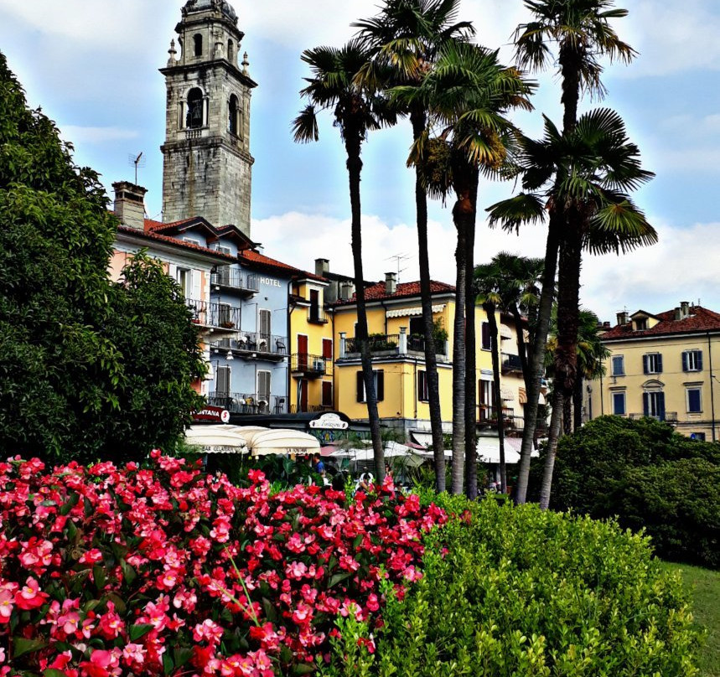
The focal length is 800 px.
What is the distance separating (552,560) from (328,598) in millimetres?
2593

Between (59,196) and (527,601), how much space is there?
457 inches

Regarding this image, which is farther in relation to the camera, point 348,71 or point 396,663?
point 348,71

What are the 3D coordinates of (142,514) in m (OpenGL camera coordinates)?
(-1.39, -1.12, -5.10)

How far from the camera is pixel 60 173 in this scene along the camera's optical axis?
14516 millimetres

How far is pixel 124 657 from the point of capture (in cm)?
354

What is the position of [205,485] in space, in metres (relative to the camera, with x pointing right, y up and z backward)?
(-1.19, -1.13, -6.16)

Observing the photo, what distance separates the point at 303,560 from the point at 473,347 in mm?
13251

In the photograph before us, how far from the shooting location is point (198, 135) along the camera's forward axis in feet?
202

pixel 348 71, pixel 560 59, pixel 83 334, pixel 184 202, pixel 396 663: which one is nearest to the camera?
pixel 396 663

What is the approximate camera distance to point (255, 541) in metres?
5.23

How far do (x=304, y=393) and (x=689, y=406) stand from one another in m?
38.9

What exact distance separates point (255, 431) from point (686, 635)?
19751 mm

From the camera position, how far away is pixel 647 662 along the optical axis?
4.96 metres

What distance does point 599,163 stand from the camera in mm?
17125

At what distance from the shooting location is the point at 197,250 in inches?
1410

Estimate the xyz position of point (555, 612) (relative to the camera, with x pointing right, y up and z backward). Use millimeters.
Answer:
(1277, -1794, -5238)

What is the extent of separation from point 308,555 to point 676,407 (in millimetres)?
71410

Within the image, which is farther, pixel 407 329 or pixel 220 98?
pixel 220 98

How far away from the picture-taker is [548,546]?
7.25m

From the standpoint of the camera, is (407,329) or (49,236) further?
(407,329)

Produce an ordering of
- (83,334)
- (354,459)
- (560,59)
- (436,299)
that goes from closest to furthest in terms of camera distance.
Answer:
(83,334) < (560,59) < (354,459) < (436,299)

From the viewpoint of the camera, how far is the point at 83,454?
46.5ft
